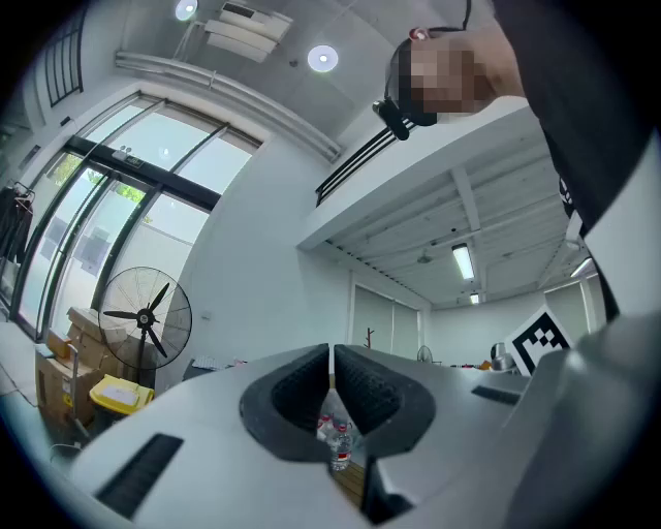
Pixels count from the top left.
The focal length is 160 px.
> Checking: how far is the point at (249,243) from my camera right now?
The scene depth at the point at (249,243) is 1.78 m.
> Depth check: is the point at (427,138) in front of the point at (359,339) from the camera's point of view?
yes
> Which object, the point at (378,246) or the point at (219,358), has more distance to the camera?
Depth comparison of the point at (378,246) and the point at (219,358): the farther is the point at (378,246).
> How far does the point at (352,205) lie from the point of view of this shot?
The distance between the lens and the point at (352,205) is 1.39 m.
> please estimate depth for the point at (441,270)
The point at (441,270) lies at roughly 2.75 m from the camera.
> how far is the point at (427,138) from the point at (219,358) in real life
As the crow flies, the point at (219,358) to the point at (427,138) is 2.68 m.
